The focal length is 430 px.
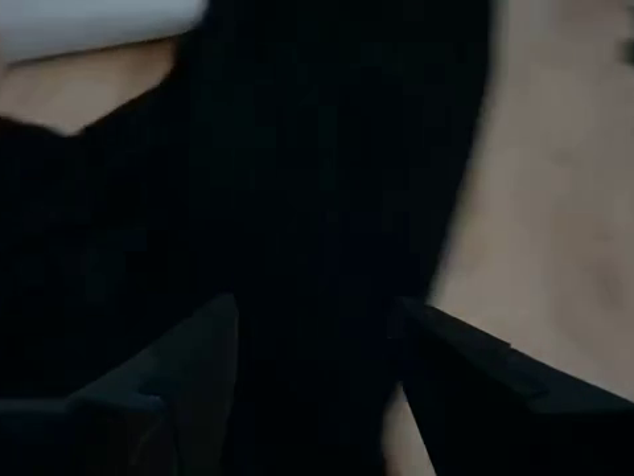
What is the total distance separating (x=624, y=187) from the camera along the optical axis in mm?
363

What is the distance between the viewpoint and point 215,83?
0.385 metres

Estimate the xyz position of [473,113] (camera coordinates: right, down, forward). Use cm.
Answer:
(13.6, -10.9, 38.7)

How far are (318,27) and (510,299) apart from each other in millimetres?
309

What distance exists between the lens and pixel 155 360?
67 millimetres

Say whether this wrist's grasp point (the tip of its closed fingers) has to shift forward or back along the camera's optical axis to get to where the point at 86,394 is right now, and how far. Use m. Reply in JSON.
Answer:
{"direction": "back", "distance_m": 0.054}

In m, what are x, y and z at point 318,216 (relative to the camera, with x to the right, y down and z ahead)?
(0.001, -0.017, 0.331)

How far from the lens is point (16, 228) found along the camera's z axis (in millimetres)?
315

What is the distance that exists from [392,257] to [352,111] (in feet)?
0.458

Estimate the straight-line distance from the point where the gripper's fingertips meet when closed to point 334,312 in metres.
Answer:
0.192

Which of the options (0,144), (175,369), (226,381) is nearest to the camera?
(175,369)

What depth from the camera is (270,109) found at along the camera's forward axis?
37.5 cm

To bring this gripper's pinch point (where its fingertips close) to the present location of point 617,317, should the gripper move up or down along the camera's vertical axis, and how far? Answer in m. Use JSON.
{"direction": "down", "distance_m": 0.035}

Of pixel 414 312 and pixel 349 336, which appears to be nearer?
pixel 414 312

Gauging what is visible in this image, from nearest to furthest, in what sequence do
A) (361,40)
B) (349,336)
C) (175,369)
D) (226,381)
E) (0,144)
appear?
(175,369) < (226,381) < (349,336) < (0,144) < (361,40)

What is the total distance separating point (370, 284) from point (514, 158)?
17.2 centimetres

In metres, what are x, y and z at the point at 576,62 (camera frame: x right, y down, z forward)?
(0.244, -0.166, 0.425)

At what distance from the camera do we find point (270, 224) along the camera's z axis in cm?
32.6

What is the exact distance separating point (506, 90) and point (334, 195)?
0.198 m

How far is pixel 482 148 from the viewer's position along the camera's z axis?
37.4 centimetres

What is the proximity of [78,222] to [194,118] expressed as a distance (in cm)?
13.1

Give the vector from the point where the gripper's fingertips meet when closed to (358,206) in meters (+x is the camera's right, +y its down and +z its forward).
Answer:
(0.031, -0.044, 0.227)

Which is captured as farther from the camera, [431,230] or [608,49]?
[608,49]

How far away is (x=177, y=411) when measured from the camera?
0.059 metres

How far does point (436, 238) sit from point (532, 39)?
254mm

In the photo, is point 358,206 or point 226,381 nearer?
point 226,381

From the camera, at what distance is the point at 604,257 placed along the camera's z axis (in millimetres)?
334
